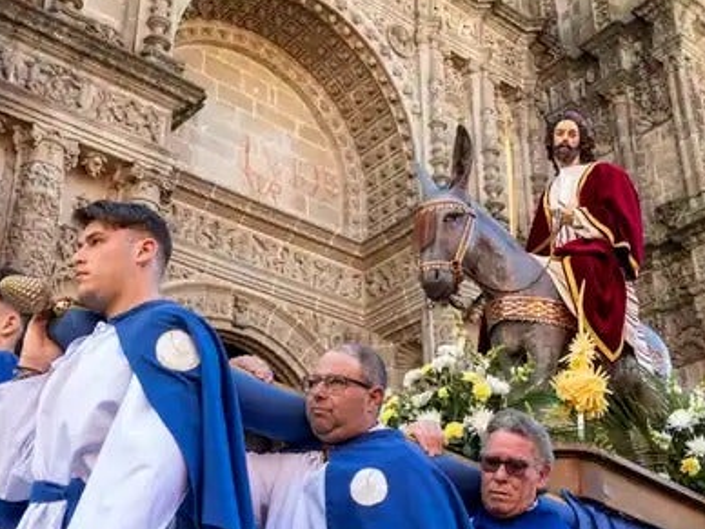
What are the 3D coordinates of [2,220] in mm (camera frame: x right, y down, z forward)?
(-3417, -423, 9276)

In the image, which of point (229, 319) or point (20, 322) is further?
point (229, 319)

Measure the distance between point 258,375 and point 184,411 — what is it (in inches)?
66.0

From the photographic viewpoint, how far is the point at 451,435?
468cm

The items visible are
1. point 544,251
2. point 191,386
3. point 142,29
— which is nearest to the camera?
point 191,386

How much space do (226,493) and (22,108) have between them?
26.8ft

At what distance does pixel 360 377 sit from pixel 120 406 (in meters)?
0.82

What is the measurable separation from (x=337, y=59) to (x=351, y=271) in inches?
129

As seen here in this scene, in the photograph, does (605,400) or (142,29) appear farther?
(142,29)

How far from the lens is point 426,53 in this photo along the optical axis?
1468 centimetres

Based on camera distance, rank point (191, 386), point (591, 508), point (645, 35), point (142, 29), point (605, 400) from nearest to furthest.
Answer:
point (191, 386)
point (591, 508)
point (605, 400)
point (142, 29)
point (645, 35)

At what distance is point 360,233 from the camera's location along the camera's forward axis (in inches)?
548

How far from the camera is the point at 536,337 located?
18.7ft

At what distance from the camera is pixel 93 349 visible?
2.58m

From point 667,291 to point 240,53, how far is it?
746 centimetres

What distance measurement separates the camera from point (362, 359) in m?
3.00

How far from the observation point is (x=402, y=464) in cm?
289

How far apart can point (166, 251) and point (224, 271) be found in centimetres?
915

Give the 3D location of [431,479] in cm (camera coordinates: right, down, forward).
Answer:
(24, 66, 292)

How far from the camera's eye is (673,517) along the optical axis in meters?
4.77

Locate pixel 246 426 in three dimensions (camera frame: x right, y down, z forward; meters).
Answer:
(-0.34, 0.52, 3.03)

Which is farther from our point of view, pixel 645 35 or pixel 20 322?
pixel 645 35

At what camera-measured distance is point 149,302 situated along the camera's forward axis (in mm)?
2660
